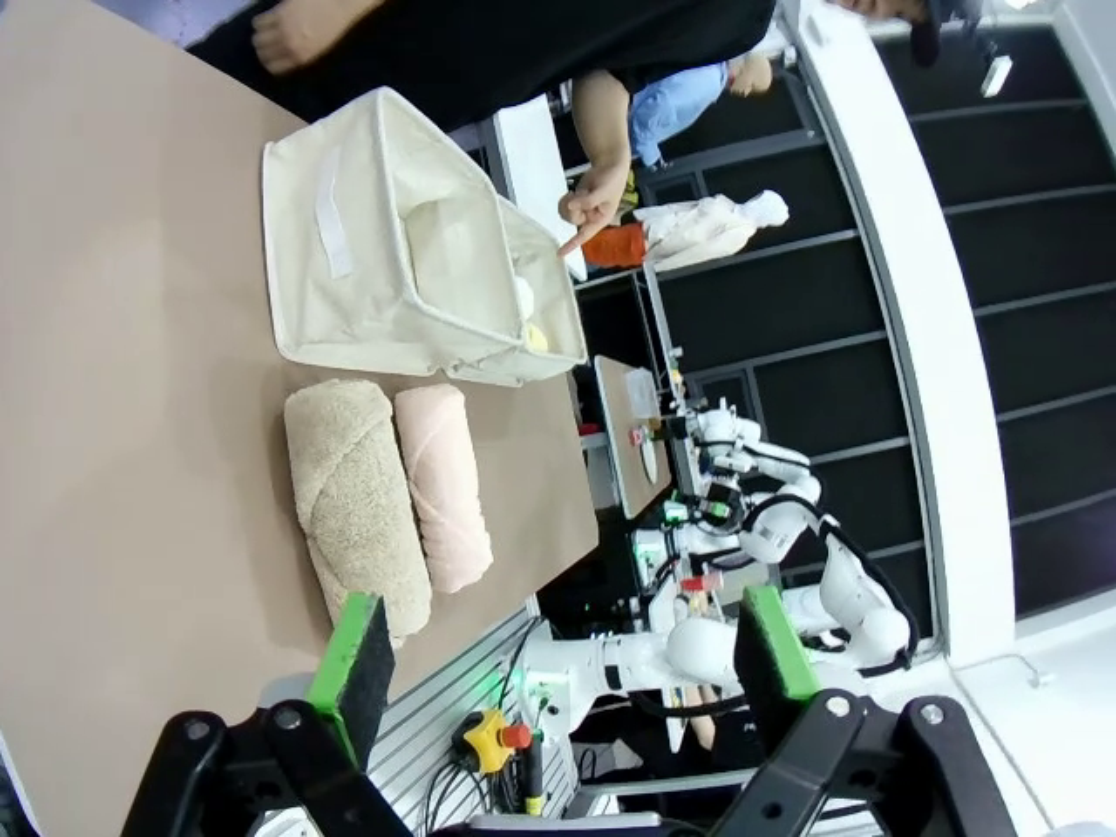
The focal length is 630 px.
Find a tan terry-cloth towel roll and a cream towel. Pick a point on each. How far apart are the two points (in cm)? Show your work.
Tan terry-cloth towel roll: at (346, 469), depth ≈ 46.1 cm
Cream towel: at (431, 422), depth ≈ 63.5 cm
Gap in the image plane ≈ 4.9 cm
Depth gap = 63.5 - 46.1 = 17.4 cm
Distance = sqrt(gap in the image plane^2 + depth gap^2) = sqrt(4.9^2 + 17.4^2) = 18.1 cm
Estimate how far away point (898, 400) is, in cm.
381.2
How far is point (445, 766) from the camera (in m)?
0.828
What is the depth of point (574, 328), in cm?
103.2
